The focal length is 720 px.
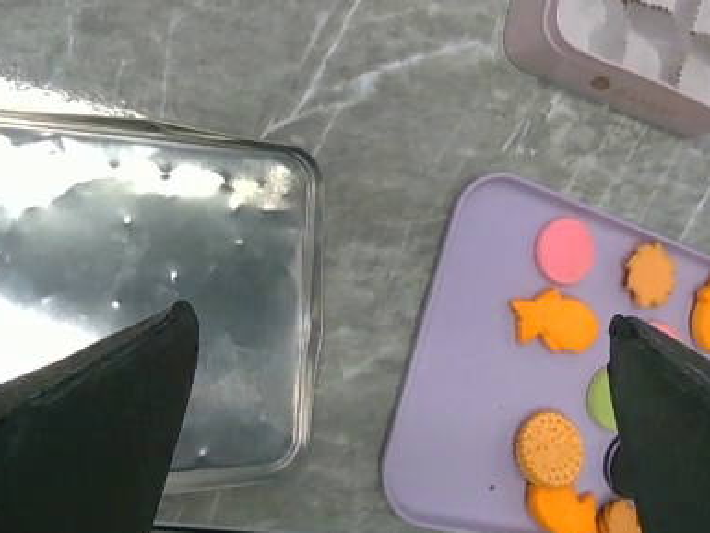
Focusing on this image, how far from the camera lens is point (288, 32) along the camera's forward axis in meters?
0.410

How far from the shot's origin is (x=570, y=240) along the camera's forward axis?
0.467 metres

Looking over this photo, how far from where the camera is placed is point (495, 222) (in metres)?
0.453

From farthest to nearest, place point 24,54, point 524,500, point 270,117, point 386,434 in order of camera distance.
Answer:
point 524,500, point 386,434, point 270,117, point 24,54

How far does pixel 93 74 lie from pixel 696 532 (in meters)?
0.360

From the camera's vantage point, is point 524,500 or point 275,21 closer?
point 275,21

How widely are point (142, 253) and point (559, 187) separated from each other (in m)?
0.265

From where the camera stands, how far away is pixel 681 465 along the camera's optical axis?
104 millimetres

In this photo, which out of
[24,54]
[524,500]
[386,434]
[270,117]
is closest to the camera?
[24,54]

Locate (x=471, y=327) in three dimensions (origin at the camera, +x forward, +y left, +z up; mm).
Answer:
(449, -73, -38)

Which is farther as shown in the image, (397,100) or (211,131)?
(397,100)

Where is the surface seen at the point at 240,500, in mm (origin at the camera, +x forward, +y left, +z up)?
(408, 62, -128)

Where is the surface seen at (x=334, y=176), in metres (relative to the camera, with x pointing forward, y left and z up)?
(0.421, 0.011, 0.053)

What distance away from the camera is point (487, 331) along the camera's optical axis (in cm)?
45.3

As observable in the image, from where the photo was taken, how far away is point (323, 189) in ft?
1.369

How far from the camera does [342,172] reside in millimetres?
422

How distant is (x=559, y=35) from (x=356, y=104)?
0.126 metres

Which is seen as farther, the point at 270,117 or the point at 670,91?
the point at 670,91

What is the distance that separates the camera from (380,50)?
1.406ft

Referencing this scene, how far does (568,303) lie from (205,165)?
0.240 m

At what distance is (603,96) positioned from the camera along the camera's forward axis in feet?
1.540

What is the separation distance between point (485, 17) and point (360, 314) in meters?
0.205

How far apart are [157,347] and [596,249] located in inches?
15.74
